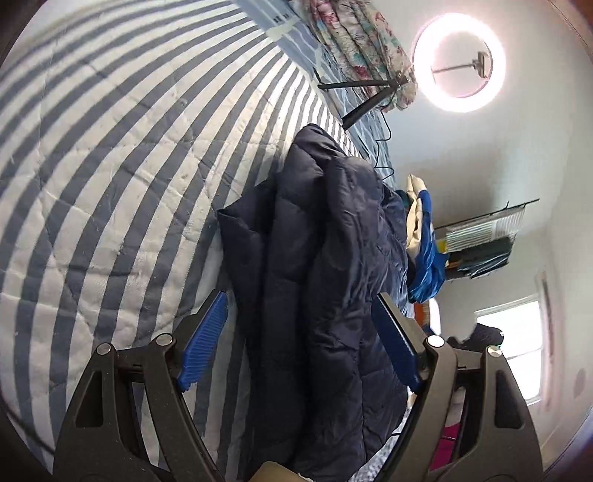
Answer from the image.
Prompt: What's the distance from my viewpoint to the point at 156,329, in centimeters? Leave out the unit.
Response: 10.0

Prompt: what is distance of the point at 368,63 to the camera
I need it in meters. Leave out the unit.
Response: 0.783

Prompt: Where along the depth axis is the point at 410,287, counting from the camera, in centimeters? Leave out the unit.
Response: 51.6

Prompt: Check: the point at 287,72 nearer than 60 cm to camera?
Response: Yes.

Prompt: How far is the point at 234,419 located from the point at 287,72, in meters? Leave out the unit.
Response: 0.459

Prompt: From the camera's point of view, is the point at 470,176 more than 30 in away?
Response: Yes.

